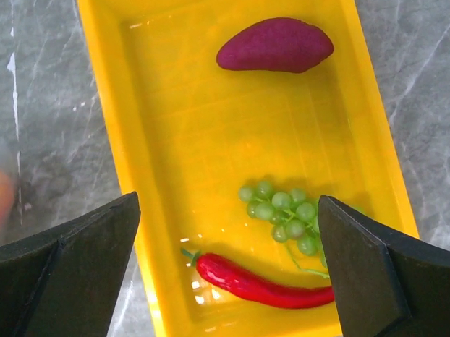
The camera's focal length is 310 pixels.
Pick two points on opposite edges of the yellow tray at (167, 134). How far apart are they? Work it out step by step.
True size ≈ 24.4 cm
Edges: (120, 183), (386, 121)
Size in pixels = √((386 − 120)² + (183 − 121)²) = 273 px
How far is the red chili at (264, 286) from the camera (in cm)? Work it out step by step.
True size ≈ 13.1 cm
Edges: (196, 267), (326, 304)
Size in pixels = √((326 − 196)² + (304 − 267)²) = 135 px
Distance from the camera = focal length × true size ÷ size in pixels = 310 × 13.1 ÷ 135 = 30.1 cm
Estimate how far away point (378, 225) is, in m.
0.099
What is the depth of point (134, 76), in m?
0.343
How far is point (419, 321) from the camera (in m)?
0.066
